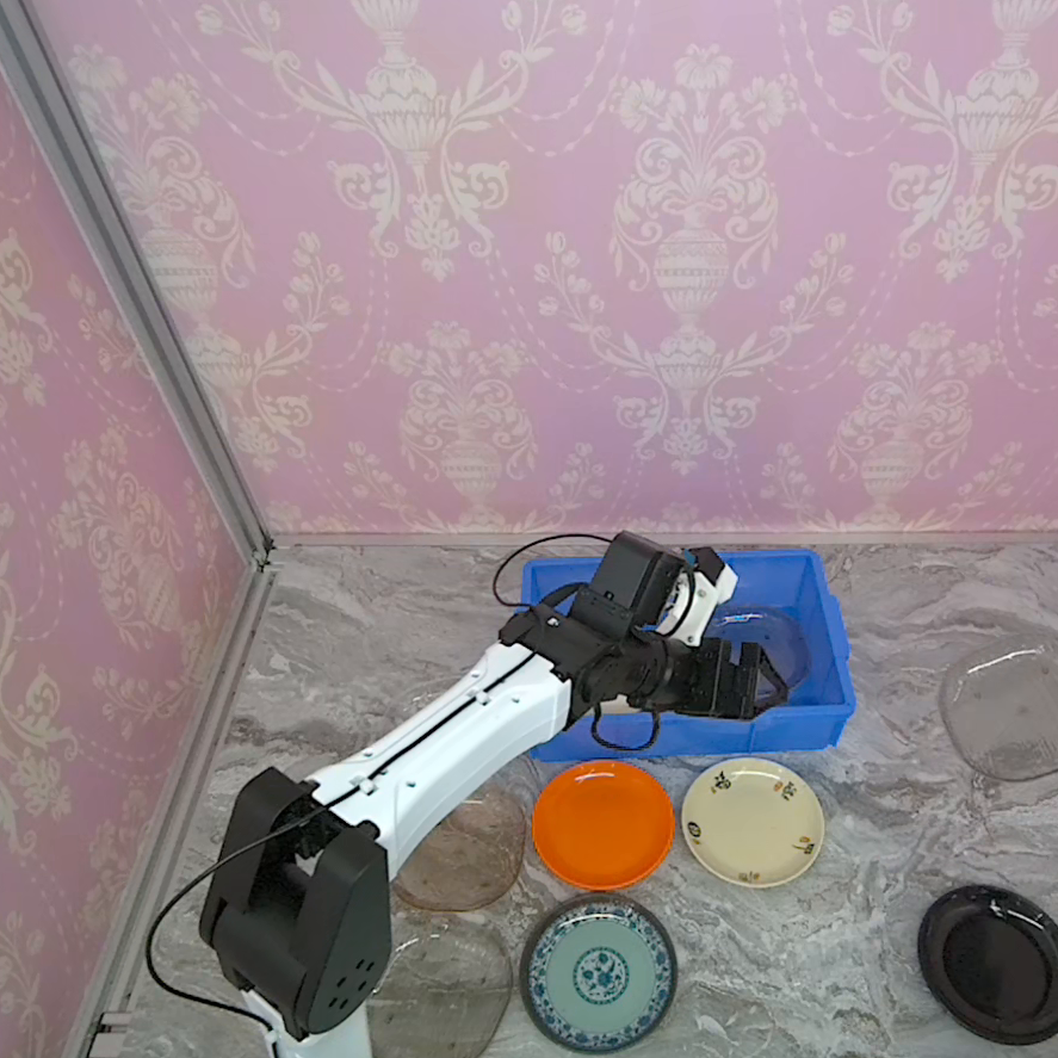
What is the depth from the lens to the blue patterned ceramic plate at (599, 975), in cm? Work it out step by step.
Physical size: about 14.7 cm
Edge pixels: (599, 895), (599, 1055)
Size in pixels = 1055 - 895 = 160 px
Focal length: about 890 px
Distance from the camera = focal length * physical size / size in pixels = 890 * 14.7 / 160 = 81.8 cm
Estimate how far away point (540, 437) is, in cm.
114.0
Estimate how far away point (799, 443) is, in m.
1.145
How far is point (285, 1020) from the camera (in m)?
0.496
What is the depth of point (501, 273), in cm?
97.3
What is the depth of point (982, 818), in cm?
96.9
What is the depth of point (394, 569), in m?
1.213
